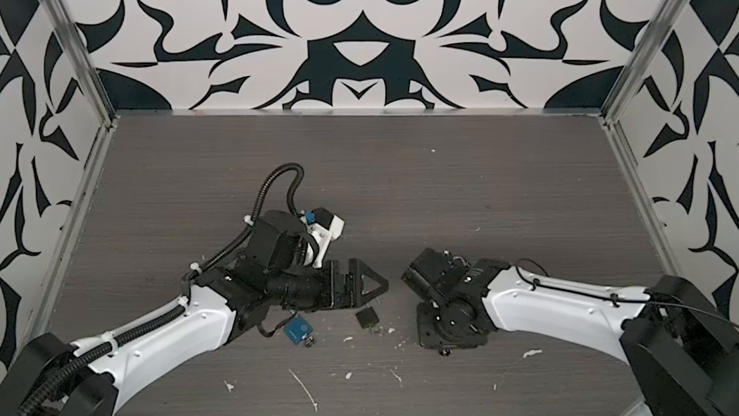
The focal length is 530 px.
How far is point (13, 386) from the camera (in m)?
0.445
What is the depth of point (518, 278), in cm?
62.6
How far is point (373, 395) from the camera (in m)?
0.850
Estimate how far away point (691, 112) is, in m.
1.014
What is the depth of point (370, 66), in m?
1.187
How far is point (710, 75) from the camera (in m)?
0.974
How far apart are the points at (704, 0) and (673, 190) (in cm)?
37.1
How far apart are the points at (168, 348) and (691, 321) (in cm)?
50.4
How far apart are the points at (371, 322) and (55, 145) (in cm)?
71.9
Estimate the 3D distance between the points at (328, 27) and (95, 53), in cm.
51.2
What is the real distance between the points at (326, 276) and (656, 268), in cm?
67.6
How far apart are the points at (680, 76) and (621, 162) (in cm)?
22.6
